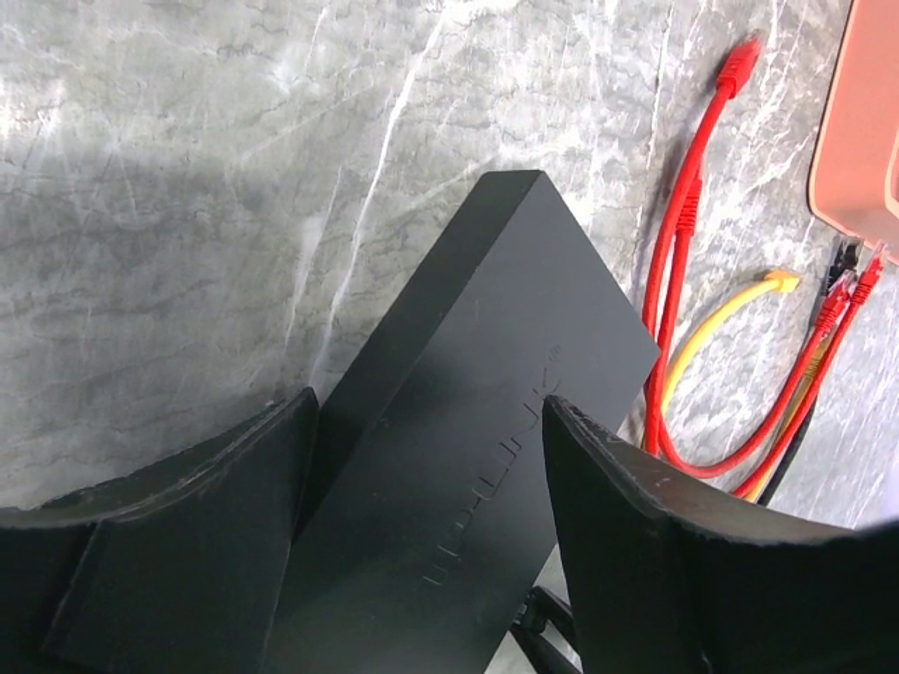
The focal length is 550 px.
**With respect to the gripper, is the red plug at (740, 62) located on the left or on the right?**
Right.

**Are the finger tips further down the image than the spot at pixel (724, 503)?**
No.

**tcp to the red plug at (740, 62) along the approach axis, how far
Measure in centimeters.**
16.3 centimeters.

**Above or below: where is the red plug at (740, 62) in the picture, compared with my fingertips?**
Above.

